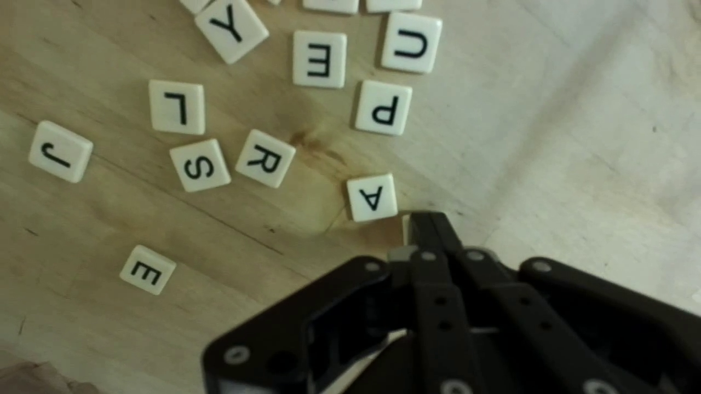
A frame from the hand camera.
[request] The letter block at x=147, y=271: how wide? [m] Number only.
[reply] 0.019
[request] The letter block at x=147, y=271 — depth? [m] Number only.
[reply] 0.176
